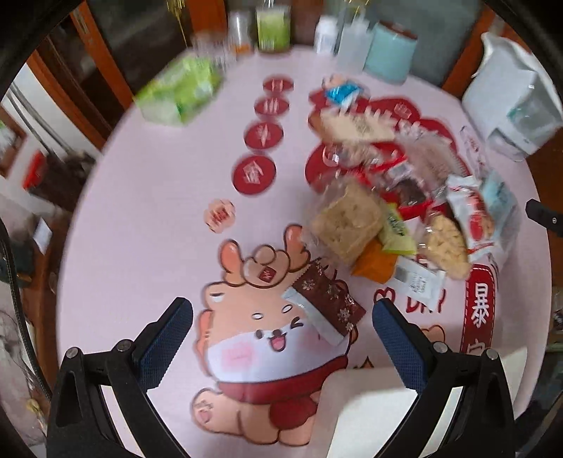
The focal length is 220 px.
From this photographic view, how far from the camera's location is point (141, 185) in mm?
257

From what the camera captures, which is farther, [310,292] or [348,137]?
[348,137]

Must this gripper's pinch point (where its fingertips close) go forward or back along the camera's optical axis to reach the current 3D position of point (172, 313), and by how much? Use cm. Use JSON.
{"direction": "back", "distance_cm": 4.1}

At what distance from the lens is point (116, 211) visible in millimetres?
246

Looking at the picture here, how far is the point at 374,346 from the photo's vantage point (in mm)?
205

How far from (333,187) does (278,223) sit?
7.3 centimetres

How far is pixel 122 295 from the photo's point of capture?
21.7 cm

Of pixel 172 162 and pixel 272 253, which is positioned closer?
pixel 272 253

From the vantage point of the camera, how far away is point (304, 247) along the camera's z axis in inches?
9.24

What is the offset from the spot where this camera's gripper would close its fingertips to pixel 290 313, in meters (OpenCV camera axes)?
(0.011, 0.042, 0.086)

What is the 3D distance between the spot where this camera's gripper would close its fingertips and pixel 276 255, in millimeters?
103

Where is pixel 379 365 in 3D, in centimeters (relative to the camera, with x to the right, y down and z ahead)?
(11.5, 14.4, 19.9)

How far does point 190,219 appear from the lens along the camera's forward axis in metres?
0.243

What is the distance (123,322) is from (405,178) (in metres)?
0.416

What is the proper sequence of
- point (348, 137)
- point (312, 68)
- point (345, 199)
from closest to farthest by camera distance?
point (345, 199) → point (348, 137) → point (312, 68)

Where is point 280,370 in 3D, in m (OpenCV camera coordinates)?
(0.001, 0.138, 0.199)

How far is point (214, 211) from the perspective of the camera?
0.805 feet

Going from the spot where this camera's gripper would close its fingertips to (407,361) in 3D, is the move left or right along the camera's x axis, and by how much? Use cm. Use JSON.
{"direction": "right", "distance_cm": 5.3}

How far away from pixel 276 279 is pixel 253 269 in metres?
0.026

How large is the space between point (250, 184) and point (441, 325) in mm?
308

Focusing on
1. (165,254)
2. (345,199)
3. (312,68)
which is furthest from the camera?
(312,68)

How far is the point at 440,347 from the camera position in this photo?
6.2cm

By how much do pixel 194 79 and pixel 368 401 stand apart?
18.27 inches

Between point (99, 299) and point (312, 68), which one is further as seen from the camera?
point (312, 68)

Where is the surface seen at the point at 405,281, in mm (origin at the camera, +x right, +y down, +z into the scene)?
(137, 47, 206)

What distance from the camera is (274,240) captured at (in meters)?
0.237

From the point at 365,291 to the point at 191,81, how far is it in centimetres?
40.6
